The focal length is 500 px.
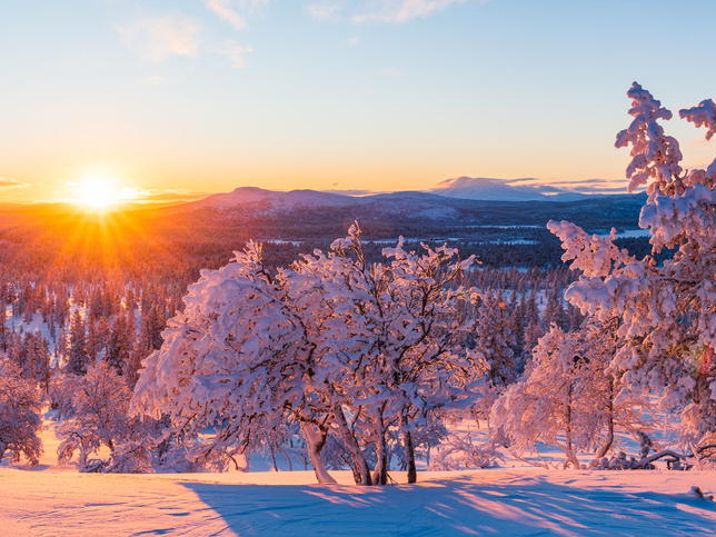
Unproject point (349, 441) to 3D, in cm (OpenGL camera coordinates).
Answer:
(-17, -344, -993)

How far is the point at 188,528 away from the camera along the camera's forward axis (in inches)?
229

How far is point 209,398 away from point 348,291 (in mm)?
3070

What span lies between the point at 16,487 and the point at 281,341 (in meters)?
4.62

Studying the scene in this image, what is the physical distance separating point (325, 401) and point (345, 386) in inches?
33.4

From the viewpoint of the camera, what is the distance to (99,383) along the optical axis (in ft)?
101

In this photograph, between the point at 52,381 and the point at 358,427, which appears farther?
the point at 52,381

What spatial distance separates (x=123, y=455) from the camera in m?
22.8

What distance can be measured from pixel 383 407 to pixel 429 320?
199 cm

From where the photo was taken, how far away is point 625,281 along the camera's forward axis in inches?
329

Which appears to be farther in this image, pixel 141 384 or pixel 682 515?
pixel 141 384

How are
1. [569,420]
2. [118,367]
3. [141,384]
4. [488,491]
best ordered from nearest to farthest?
[488,491], [141,384], [569,420], [118,367]

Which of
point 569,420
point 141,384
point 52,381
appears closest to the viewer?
point 141,384

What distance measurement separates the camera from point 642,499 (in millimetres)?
6980

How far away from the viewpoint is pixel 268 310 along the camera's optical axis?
30.2 feet

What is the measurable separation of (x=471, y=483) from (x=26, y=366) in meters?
81.3

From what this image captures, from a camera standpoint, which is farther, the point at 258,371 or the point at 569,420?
the point at 569,420

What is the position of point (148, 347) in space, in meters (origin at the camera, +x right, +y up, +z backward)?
(-28.77, -10.86, -67.70)

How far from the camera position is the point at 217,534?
5.69 metres

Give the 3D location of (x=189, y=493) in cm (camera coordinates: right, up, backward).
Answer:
(-265, -353, -780)

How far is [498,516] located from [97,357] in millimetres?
71650

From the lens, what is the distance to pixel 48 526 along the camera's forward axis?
5.61 m

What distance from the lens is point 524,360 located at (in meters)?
72.7
